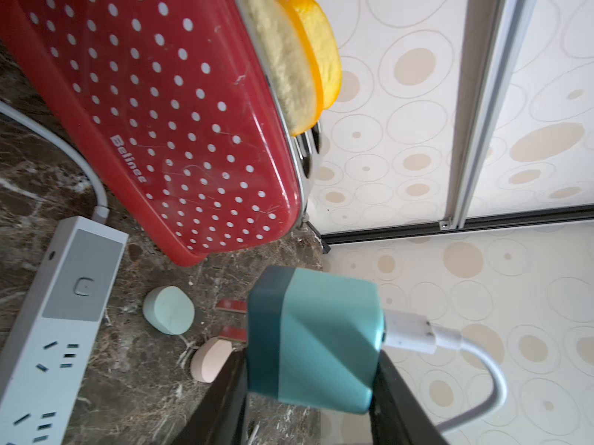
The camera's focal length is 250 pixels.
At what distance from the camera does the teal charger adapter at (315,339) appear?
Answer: about 7.8 centimeters
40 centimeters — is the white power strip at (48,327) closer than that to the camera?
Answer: yes
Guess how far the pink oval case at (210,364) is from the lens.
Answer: about 32.9 centimeters
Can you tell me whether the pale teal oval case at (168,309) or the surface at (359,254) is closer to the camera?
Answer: the pale teal oval case at (168,309)
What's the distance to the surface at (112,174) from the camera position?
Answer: about 24.3 centimeters
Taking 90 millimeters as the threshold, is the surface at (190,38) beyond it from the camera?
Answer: yes
